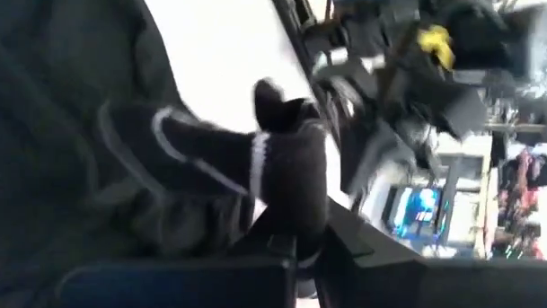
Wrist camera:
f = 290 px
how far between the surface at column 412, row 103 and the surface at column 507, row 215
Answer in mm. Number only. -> 3912
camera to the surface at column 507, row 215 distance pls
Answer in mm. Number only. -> 3237
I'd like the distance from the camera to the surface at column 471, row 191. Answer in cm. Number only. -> 321.8
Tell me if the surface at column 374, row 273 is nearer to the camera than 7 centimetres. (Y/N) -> Y
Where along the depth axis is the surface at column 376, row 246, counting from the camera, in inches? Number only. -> 2.5
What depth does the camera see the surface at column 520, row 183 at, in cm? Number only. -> 331.7
